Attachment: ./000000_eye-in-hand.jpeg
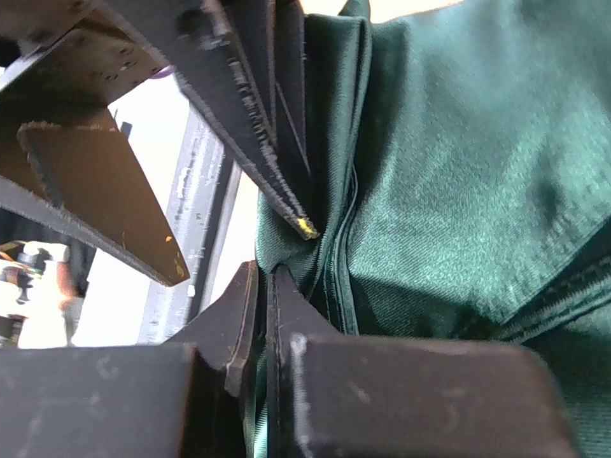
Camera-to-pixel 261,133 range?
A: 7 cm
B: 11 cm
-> B
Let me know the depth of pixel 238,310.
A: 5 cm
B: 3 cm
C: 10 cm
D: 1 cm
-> C
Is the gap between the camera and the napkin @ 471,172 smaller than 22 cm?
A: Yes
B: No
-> A
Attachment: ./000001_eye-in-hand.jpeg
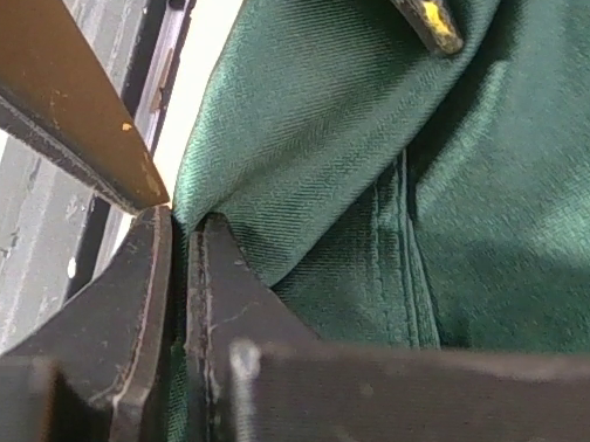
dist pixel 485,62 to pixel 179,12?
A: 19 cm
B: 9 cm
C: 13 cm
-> A
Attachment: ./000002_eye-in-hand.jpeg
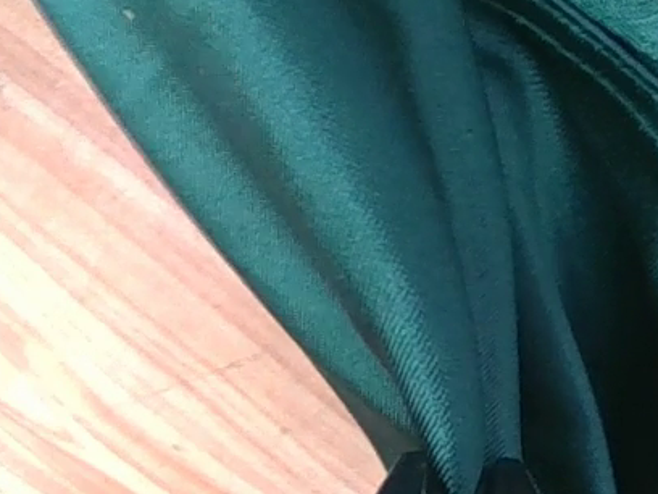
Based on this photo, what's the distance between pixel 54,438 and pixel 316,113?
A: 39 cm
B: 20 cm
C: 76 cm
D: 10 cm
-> D
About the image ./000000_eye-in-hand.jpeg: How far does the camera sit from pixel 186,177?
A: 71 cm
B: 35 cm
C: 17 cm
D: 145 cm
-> B
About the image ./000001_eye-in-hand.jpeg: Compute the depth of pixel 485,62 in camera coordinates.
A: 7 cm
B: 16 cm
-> B
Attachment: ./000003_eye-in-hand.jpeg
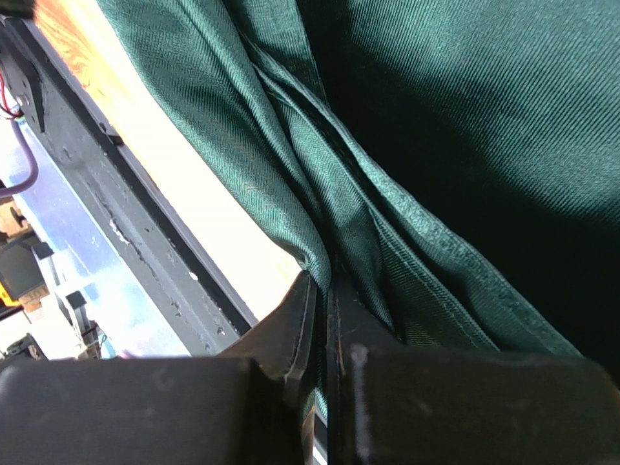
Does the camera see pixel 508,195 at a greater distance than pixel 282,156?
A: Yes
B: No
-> B
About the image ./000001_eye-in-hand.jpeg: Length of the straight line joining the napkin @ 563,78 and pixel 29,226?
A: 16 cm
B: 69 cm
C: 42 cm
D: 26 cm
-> D
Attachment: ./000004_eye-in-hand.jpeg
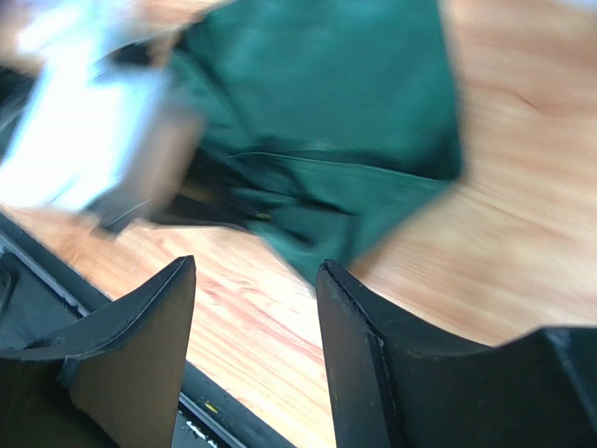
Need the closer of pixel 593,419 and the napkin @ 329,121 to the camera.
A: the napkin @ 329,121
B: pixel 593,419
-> B
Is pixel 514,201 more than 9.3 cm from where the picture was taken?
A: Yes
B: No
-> A
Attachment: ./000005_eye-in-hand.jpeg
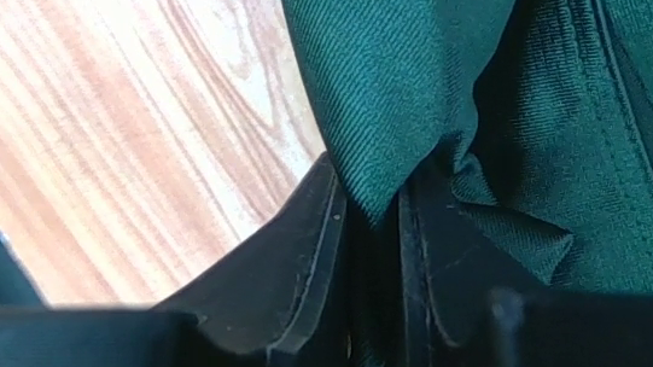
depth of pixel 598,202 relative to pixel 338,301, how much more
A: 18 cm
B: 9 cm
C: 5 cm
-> C
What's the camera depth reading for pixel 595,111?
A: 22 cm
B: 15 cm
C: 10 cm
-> B
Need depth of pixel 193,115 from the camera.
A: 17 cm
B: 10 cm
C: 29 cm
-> A
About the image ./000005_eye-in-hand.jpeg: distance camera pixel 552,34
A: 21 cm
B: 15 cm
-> B
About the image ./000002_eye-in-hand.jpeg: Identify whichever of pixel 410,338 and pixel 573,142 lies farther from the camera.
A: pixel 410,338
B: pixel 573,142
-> B
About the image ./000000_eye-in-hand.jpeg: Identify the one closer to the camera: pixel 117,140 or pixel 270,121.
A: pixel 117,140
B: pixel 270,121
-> B
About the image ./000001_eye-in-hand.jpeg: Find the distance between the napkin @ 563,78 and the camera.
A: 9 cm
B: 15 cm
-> B
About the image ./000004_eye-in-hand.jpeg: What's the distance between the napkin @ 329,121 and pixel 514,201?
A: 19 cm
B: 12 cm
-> B
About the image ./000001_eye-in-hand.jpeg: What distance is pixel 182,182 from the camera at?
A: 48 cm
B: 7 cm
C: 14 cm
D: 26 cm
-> C
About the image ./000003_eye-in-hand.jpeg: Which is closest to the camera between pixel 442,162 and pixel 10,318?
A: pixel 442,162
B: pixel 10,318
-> A
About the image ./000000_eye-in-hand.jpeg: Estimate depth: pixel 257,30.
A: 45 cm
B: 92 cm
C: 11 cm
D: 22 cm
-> C
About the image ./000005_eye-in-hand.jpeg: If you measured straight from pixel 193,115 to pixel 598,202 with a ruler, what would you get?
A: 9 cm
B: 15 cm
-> A
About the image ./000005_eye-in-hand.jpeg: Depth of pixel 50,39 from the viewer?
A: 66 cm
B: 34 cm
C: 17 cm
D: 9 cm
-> C
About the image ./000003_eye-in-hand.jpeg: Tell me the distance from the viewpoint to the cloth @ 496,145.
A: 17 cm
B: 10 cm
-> B
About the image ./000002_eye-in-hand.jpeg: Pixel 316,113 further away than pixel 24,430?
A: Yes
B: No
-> B
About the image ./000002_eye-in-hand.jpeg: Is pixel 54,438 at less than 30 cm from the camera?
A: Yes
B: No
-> A
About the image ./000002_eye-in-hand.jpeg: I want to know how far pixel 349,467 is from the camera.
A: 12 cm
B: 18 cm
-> B
